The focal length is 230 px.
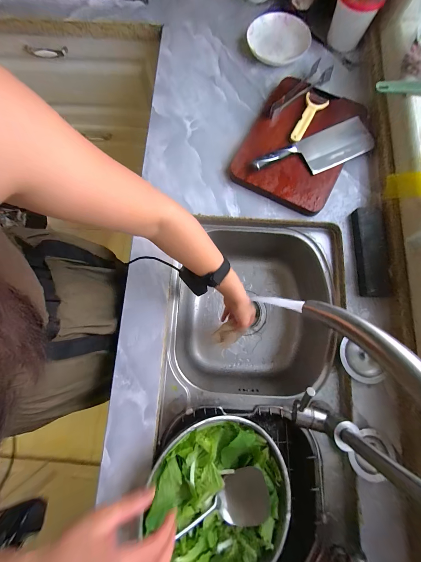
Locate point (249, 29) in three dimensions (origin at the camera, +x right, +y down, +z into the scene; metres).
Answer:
(0.108, -0.697, 0.639)

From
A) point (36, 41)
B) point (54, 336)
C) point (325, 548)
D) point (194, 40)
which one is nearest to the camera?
point (54, 336)

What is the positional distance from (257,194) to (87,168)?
0.42 meters

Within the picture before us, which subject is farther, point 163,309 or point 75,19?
point 75,19

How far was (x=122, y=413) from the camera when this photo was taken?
468 millimetres

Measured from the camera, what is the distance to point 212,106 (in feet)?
2.08

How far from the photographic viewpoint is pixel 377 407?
1.606ft

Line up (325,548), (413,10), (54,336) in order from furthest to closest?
(413,10), (325,548), (54,336)

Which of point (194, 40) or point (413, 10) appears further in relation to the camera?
point (194, 40)

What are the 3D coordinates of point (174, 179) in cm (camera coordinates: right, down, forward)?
(-9.1, -25.6, 58.1)

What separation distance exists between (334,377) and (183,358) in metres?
0.39

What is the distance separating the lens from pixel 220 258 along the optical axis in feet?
1.43

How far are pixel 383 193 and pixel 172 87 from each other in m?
0.62

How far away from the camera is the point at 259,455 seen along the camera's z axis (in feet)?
1.47

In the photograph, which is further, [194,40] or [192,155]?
[194,40]

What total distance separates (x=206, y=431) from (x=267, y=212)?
1.636ft

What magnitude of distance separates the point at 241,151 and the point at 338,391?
2.000ft

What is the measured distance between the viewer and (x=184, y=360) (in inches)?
26.34

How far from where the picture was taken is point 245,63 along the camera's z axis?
66.2 cm

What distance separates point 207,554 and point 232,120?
965 mm

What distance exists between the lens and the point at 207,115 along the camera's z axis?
0.63 meters

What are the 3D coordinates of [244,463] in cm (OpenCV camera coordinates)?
(6.7, 36.2, 45.7)

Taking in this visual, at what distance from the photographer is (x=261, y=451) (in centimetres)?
45.1
